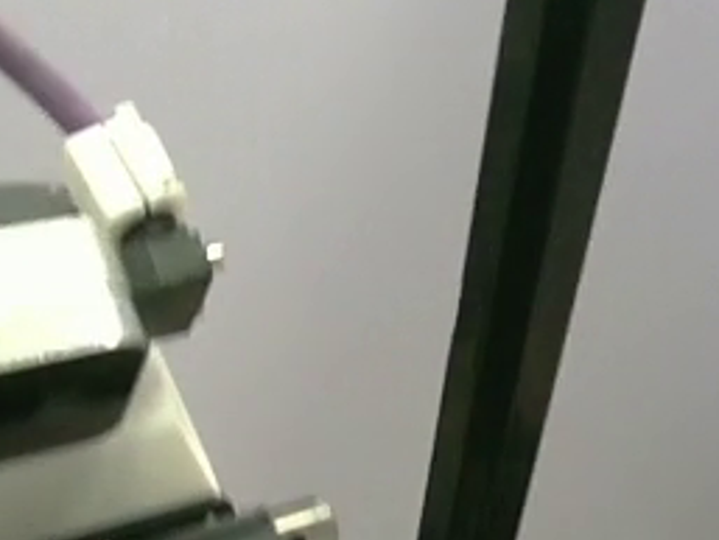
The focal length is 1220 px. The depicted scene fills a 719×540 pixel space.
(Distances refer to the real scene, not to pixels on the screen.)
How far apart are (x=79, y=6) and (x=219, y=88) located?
86mm

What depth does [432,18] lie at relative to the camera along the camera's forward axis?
28.29 inches

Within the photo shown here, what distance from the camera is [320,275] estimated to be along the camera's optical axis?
2.412 feet

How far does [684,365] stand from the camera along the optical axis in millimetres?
817

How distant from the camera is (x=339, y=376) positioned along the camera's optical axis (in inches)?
29.66

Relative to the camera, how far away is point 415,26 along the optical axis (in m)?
0.72

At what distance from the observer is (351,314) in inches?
29.37

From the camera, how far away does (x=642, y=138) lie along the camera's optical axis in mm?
771

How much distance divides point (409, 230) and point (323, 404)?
12.0 cm

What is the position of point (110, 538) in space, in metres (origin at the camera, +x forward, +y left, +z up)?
(0.209, 0.043, -0.047)

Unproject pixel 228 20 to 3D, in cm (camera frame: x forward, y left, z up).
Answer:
(68.8, 7.2, 13.5)

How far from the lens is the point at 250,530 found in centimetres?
21.1

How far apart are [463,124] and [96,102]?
0.21 m

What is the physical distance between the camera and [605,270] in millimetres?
785

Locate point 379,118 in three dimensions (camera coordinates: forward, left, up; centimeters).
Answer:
(72.4, -1.2, 8.7)
